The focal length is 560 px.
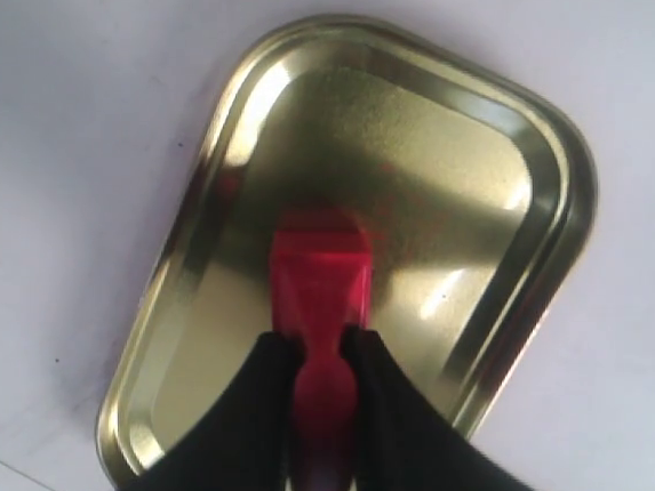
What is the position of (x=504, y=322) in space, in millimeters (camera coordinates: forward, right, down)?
(141, 43, 19)

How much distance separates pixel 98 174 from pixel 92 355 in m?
0.049

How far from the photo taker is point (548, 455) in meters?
0.155

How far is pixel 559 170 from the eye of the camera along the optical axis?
0.420 feet

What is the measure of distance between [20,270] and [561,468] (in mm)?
150

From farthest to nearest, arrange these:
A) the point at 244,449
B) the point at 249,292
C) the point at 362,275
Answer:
the point at 249,292 → the point at 362,275 → the point at 244,449

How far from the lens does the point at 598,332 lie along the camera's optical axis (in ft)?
0.468

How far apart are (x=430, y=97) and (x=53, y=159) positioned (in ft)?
0.290

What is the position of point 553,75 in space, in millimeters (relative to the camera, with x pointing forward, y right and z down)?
(123, 49, -37)

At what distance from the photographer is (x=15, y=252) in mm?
138

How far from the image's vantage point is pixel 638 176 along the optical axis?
0.129 metres

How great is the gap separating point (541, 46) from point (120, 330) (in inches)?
4.73

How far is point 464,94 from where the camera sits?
0.404 ft

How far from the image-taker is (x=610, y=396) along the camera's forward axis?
0.148m

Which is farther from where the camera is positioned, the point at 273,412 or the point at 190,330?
the point at 190,330

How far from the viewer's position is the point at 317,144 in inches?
5.05

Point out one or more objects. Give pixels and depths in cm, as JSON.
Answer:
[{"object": "small red stamp", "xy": [321, 290], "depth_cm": 11.5}, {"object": "gold tin lid", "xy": [439, 158], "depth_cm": 12.9}]
